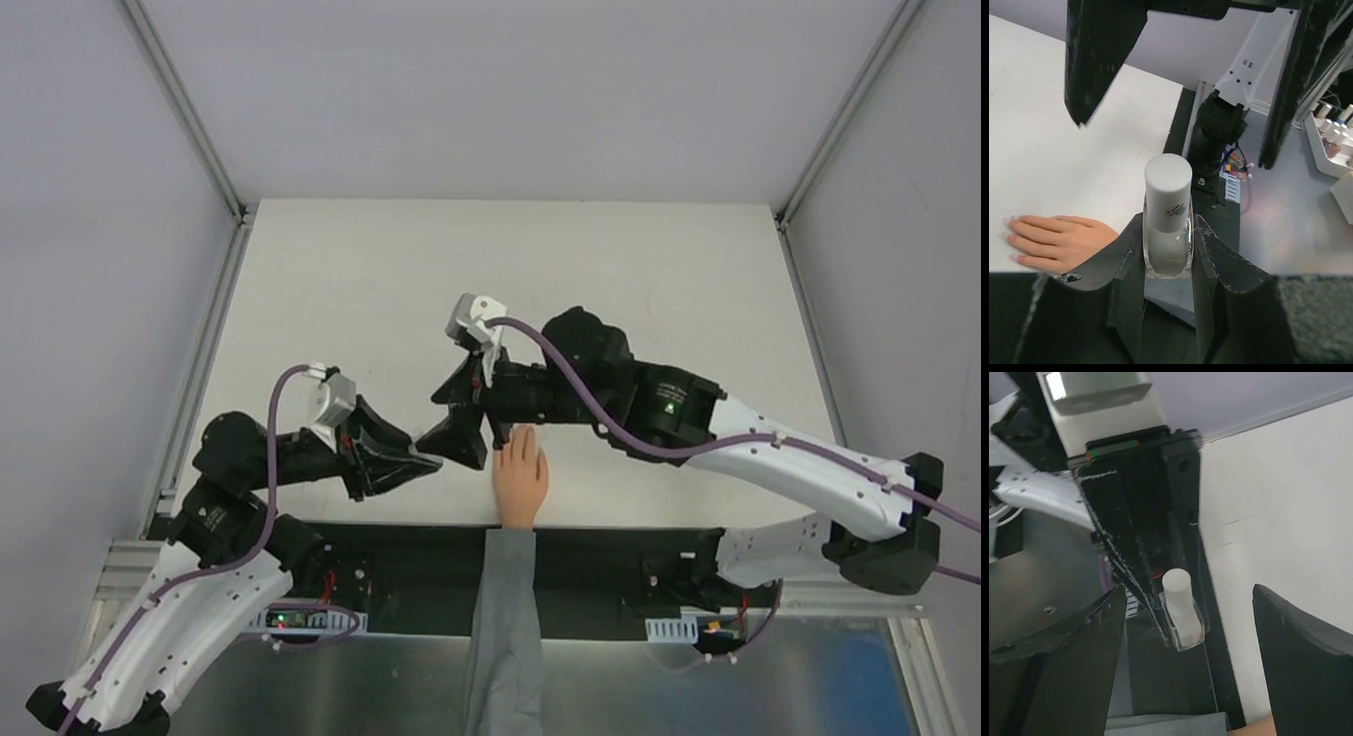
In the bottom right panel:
> How much do the fingers need to go left or right to get in line with the bottle at pixel <1182, 613>?
left by 0.4 cm
